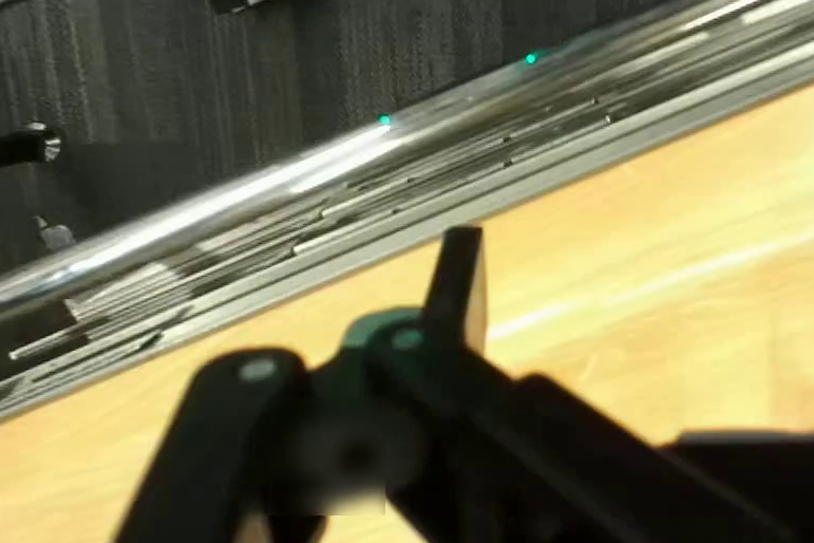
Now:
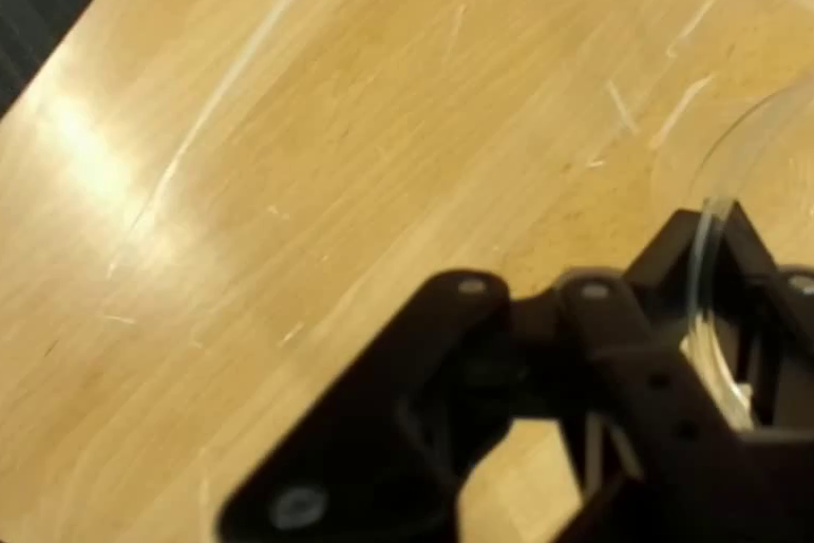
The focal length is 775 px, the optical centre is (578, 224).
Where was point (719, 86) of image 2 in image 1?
out of view
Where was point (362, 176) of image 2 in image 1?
hidden
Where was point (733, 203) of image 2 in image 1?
moved
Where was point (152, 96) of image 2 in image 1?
hidden
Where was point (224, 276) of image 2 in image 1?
hidden
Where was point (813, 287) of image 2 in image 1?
on the gripper
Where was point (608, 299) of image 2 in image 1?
on the gripper
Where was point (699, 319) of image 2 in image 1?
on the gripper
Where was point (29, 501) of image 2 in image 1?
out of view
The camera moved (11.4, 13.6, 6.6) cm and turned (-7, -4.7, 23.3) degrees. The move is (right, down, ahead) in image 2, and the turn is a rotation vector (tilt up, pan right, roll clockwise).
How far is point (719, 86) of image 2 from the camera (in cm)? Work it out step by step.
Match in image 1: out of view, so can't triangulate
Depth by eye ≈ 36.7 cm
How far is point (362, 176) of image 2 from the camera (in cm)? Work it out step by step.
Match in image 1: hidden, so can't triangulate
Depth by eye ≈ 36.7 cm
